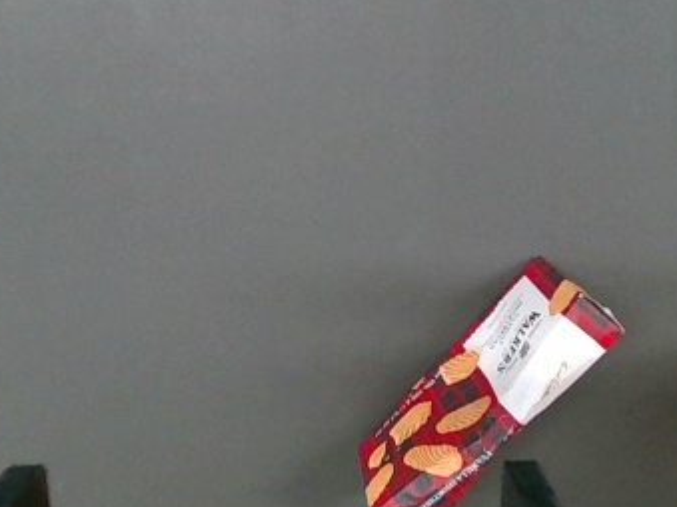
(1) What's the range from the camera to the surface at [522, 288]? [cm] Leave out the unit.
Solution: 58.4
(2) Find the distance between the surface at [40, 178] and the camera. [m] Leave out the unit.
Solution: 0.587
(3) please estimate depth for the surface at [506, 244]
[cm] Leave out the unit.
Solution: 60.4
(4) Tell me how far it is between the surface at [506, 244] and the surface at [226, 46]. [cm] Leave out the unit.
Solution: 26.1
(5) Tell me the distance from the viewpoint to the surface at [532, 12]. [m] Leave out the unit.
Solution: 0.565
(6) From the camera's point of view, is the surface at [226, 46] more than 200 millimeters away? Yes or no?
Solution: Yes
